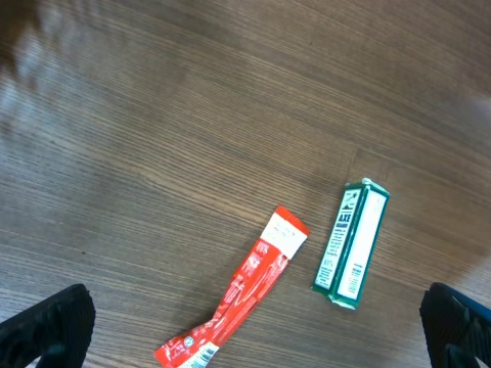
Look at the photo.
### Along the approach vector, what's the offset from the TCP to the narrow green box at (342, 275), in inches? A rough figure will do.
5 in

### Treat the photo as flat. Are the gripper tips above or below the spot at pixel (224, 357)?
above

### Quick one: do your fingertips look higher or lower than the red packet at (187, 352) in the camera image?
higher

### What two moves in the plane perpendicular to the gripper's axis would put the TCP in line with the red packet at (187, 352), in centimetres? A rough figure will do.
left 5 cm / down 14 cm

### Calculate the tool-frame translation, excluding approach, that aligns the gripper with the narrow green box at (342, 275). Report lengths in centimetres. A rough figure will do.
right 6 cm / down 10 cm

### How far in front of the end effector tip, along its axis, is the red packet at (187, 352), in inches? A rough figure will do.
4 in

